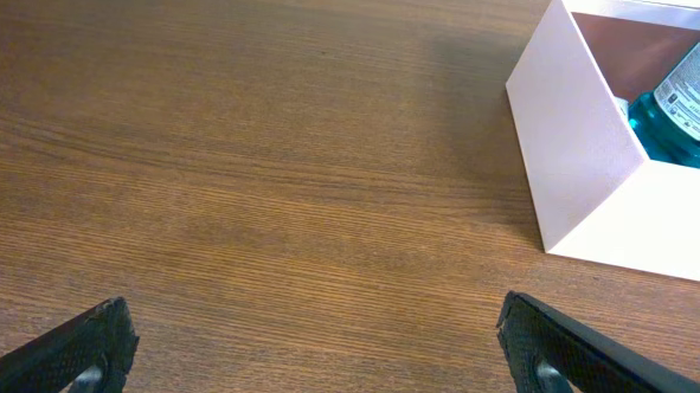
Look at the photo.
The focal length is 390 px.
(1) Distance the end effector must still advance to draw level with the square white cardboard container at x=617, y=199? (in m)
Solution: 0.110
(2) Can you see if the square white cardboard container at x=617, y=199 is left of the fingertips?
Solution: no
